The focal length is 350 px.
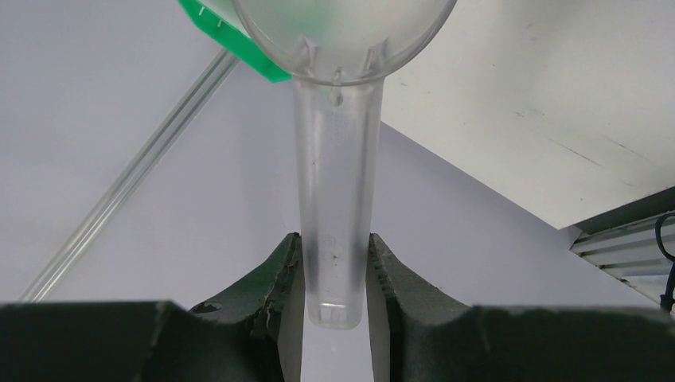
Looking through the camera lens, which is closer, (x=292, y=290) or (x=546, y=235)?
(x=292, y=290)

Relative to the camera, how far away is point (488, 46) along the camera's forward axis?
260 millimetres

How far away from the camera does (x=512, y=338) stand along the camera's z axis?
31 mm

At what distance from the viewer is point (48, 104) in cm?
52.6

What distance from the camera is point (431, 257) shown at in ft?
1.82

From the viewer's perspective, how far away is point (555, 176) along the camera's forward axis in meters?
0.35

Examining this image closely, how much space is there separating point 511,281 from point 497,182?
0.16 metres

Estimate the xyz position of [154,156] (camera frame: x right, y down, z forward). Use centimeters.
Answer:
(-39.3, -7.9, 71.5)

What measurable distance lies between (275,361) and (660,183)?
32.2cm

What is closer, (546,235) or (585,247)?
(585,247)

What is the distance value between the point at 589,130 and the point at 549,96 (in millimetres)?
40

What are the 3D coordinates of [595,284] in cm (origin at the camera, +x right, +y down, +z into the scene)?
(35.3, 12.6, 47.6)

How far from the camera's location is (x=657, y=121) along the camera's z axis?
8.43 inches

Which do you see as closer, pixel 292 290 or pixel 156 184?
pixel 292 290

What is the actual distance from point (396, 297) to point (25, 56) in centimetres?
63.5

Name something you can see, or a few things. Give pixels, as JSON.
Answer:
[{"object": "clear plastic scoop", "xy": [334, 159]}]

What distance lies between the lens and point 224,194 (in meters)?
0.66

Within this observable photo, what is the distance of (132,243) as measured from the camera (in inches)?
27.01
